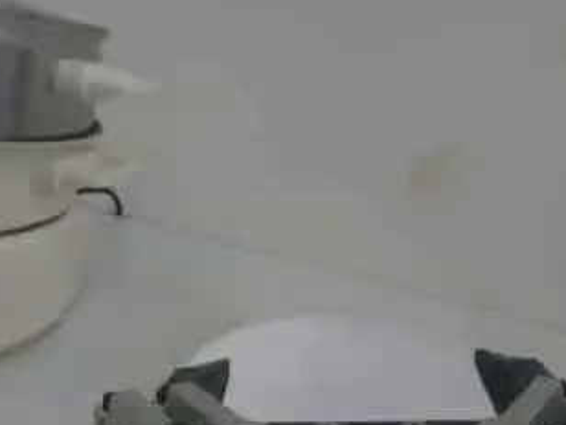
I'd like the distance from the camera to the surface at (280,405). Answer in cm. Return JSON.
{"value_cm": 39.5}
camera distance: the plate at (342,367) less than the surface at (46,35)? Return JSON.
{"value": false}
Verify: the surface at (32,356) has smaller depth from the camera than the surface at (166,153). Return JSON.
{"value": true}
depth from camera for the surface at (24,113)
Answer in cm. Return JSON.
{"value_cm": 35.9}
Tell me the distance from the camera to the surface at (454,286). Answer in cm. Return JSON.
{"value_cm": 69.1}
What's the camera depth reading for the surface at (440,173)? Answer in cm. Return JSON.
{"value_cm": 66.9}
How much distance lies between the plate at (342,367) and the surface at (32,356), point to point? Answer in cm. Return JSON.
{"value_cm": 22.2}
